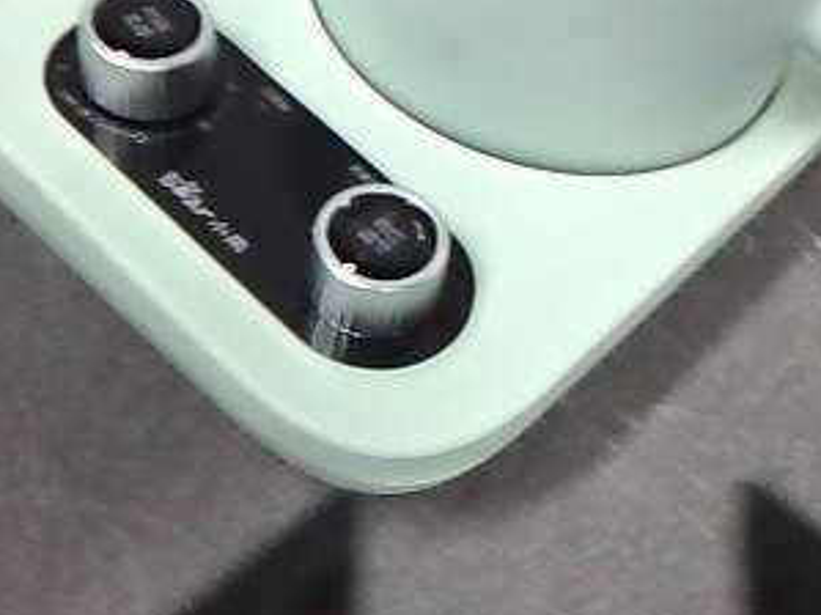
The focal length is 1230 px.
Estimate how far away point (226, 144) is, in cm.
32.0
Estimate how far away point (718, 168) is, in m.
0.359
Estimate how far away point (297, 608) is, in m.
0.099
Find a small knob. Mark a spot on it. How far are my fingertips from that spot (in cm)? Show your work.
Where the fingertips would meet: at (556, 529), depth: about 12.3 cm
Small knob: at (149, 50), depth: about 30.8 cm
Ahead = object depth - fingertip depth = 30.8 - 12.3 = 18.5 cm
Right of the fingertips: about -10.0 cm
Down from the fingertips: about -7.5 cm
Distance = sqrt(ahead^2 + right^2 + down^2) = sqrt(18.5^2 + (-10.0)^2 + (-7.5)^2) = 22.3 cm
